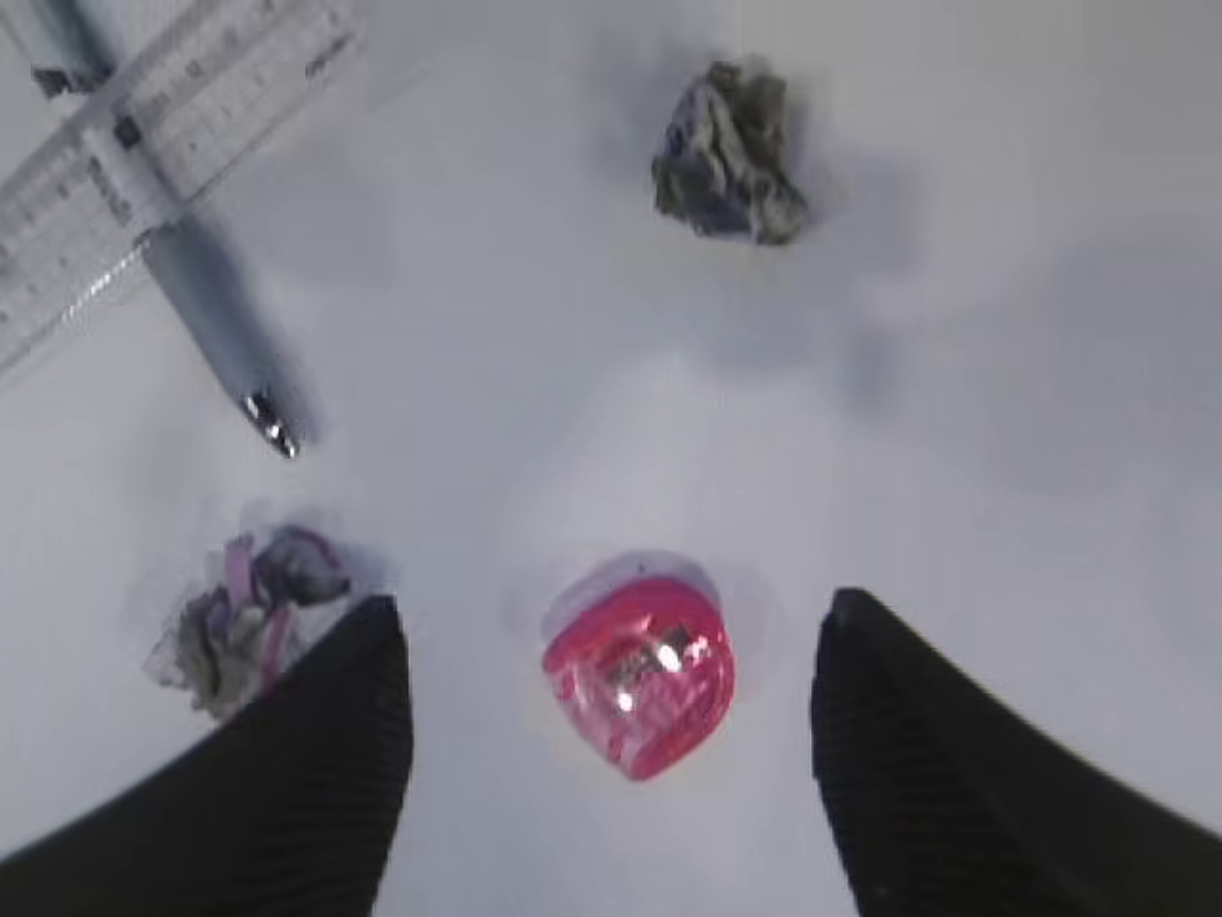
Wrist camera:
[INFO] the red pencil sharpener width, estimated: 41 millimeters.
